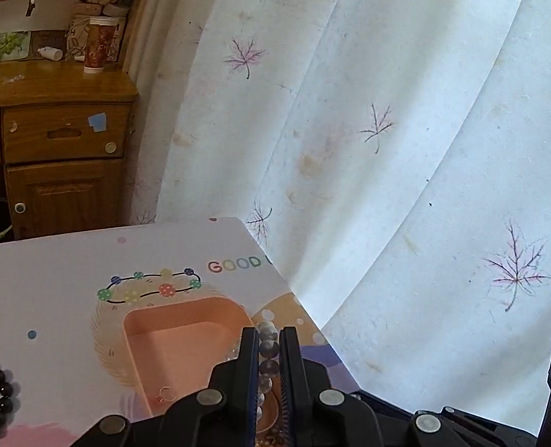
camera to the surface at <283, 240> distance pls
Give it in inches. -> 17.0 inches.
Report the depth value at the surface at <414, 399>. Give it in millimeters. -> 278 millimeters.
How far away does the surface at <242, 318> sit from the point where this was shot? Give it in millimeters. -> 316 millimeters.
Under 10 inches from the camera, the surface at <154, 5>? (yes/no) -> No.
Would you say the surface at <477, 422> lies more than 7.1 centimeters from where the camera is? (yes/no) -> Yes.
